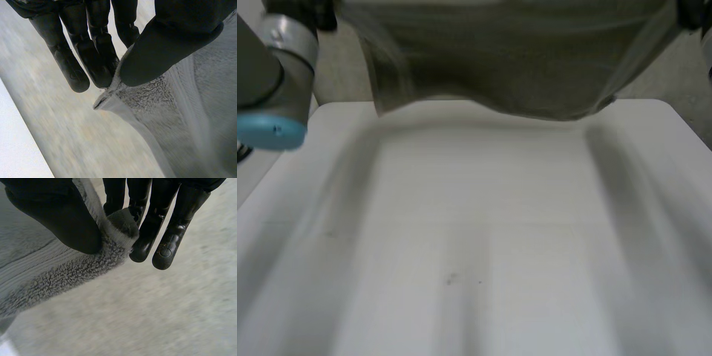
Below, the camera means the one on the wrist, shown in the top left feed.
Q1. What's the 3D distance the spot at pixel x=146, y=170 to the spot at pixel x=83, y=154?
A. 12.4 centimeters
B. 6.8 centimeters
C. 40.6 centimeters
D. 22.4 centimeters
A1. D

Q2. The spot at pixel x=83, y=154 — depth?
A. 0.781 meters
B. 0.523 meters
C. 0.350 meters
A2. B

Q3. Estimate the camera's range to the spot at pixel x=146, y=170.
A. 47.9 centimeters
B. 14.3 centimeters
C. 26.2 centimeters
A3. A

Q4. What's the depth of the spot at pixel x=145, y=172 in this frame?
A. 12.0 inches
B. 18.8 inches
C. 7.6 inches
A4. B

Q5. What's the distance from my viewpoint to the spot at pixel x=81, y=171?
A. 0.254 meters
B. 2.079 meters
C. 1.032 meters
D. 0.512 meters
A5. D

